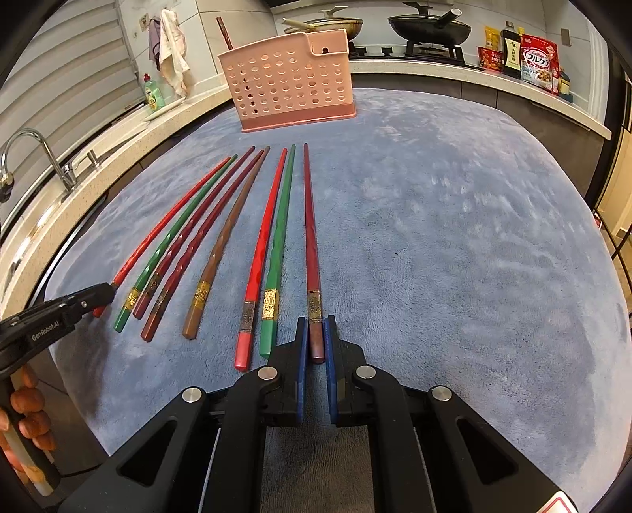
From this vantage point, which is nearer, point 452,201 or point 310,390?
point 310,390

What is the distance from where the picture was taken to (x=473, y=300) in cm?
11.7

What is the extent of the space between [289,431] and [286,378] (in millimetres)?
42

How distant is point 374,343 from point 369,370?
4.2cm

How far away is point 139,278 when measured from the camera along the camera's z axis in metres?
0.167

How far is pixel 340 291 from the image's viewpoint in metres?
0.137

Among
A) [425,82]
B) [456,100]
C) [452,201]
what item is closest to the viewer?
[452,201]

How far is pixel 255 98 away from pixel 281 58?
0.077 m

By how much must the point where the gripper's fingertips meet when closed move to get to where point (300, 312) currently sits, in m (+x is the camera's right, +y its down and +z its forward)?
(-0.011, -0.011, 0.004)

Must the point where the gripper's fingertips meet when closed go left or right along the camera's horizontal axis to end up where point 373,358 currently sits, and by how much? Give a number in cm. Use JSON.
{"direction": "right", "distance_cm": 2.6}

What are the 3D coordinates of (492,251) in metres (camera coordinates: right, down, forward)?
(0.117, -0.009, 0.133)

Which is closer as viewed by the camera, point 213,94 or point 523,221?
point 523,221

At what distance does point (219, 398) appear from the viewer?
0.067m

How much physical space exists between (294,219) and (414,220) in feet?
0.287

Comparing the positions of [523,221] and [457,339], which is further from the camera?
[523,221]

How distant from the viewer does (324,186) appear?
202 millimetres

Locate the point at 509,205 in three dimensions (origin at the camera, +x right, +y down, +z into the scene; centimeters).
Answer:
(16.3, -5.1, 15.6)

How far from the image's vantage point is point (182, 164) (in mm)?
308

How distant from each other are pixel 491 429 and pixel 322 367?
0.083 metres

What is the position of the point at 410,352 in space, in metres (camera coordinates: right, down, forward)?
(0.045, 0.042, 0.108)

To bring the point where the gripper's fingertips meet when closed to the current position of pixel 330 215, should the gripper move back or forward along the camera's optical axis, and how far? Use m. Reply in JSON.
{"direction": "forward", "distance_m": 0.048}

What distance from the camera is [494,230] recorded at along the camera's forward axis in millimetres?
143

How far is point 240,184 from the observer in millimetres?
230

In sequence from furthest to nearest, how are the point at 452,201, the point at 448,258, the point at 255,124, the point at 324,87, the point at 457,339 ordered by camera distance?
the point at 255,124, the point at 324,87, the point at 452,201, the point at 448,258, the point at 457,339

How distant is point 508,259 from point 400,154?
0.492 ft

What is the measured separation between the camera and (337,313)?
129 mm

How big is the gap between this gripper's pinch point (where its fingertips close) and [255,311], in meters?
0.038
